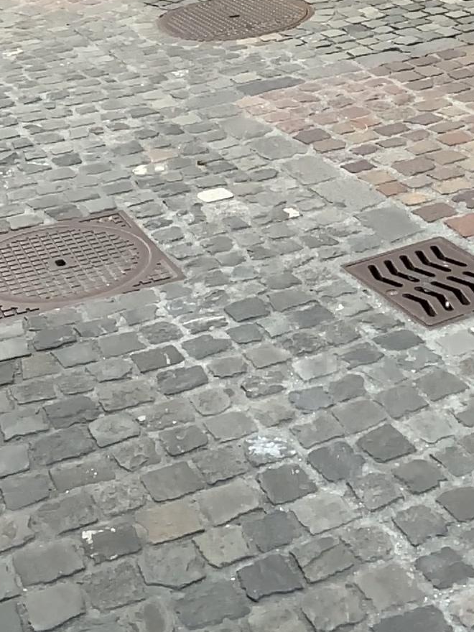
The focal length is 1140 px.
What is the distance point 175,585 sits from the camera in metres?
1.93

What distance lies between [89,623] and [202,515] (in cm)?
30

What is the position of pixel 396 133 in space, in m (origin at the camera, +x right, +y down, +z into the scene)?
(0.53, -0.60, 3.72)

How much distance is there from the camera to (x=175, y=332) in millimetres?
2676

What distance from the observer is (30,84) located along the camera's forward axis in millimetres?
4416

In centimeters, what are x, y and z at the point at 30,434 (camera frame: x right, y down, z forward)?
(-40, 23, 233)

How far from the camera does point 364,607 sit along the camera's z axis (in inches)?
73.0

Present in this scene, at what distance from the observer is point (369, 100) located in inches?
158

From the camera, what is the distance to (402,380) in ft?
7.94

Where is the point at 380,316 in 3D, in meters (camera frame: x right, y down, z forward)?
(0.34, 0.00, 2.68)

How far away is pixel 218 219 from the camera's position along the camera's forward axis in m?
3.23

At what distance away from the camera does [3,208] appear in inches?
133

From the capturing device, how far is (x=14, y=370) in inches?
101
